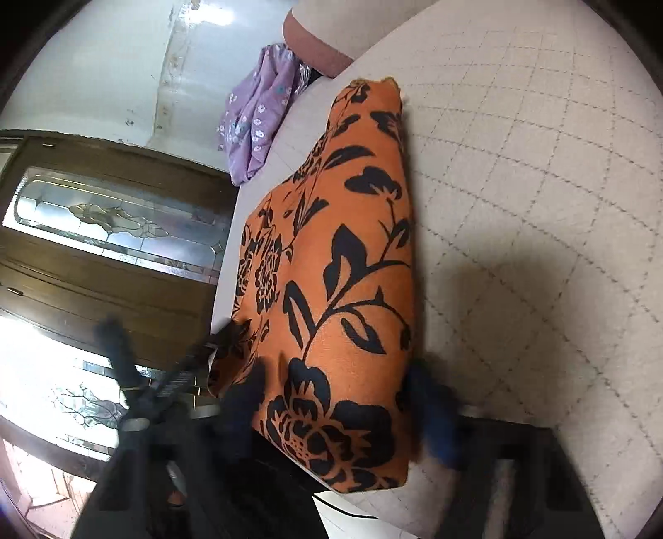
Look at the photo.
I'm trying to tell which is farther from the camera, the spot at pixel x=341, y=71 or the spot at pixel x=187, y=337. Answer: spot at pixel x=187, y=337
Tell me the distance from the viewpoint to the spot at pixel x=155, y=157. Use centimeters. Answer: 96.2
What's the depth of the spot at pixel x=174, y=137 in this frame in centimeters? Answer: 98.9
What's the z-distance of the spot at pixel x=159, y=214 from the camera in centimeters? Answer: 101.7
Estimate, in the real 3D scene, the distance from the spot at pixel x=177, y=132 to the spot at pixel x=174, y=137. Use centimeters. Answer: 5.0
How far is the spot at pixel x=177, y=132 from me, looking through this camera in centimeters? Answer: 96.0
